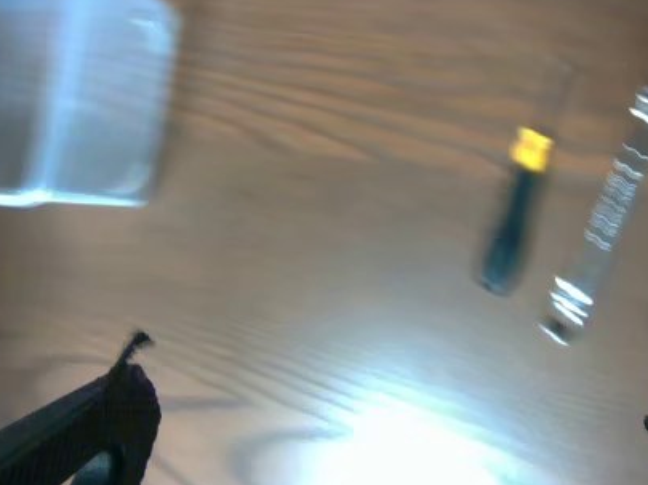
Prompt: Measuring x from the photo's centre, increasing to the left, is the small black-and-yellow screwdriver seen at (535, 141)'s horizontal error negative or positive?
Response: negative

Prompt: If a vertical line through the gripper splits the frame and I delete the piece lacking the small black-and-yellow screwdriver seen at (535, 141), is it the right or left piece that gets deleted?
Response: left

